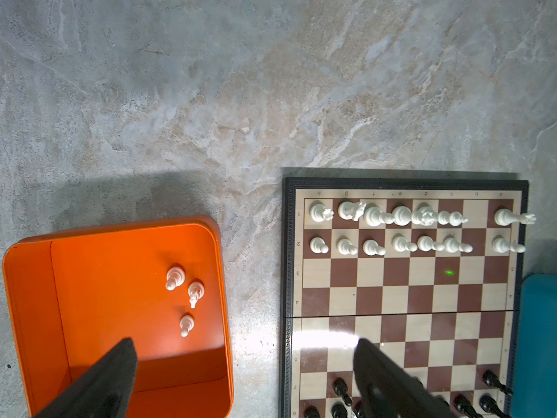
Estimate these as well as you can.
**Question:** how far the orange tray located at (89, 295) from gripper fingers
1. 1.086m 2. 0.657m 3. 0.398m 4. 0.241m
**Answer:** 4

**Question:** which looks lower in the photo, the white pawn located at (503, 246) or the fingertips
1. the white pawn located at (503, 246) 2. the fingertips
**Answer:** 2

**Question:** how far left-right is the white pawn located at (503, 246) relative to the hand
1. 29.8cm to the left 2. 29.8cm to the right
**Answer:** 2

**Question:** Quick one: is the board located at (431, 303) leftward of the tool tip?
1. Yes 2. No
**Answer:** 2

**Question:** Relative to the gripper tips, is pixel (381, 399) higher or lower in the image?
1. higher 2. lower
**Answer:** 2

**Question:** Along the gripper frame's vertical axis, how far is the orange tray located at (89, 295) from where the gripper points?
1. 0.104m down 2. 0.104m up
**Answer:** 1

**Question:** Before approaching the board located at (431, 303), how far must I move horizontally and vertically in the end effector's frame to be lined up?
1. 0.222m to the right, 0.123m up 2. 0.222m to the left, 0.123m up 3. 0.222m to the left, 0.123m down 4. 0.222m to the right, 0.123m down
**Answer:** 4

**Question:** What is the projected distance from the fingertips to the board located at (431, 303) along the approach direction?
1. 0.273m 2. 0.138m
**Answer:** 2

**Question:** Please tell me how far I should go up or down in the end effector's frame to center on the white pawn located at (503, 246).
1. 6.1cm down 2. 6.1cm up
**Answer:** 1

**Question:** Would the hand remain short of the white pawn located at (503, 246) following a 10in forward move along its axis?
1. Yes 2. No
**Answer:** 2

